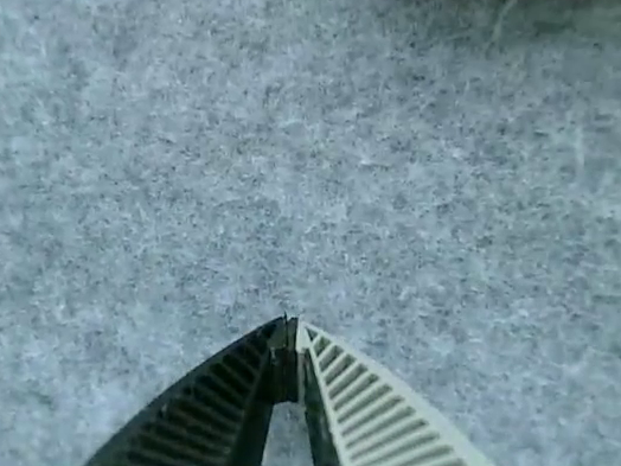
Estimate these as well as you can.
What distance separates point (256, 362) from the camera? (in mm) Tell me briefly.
The depth of point (256, 362) is 111 mm.

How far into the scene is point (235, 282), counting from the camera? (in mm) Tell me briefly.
The camera sees point (235, 282) at a depth of 129 mm.

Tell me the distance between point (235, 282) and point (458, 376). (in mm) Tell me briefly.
Between point (235, 282) and point (458, 376), the distance is 57 mm.

